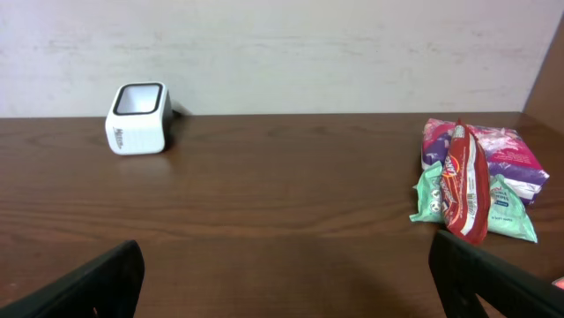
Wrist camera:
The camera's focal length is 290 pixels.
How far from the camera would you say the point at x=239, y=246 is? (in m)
roughly 0.308 meters
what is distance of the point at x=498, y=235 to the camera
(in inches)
roughly 12.6 inches
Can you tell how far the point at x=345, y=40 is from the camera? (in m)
roughly 0.522 meters
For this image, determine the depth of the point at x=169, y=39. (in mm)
roughly 521 millimeters
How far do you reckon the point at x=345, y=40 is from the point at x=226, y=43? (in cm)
roughly 22.0 centimeters
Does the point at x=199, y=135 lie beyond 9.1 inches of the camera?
yep
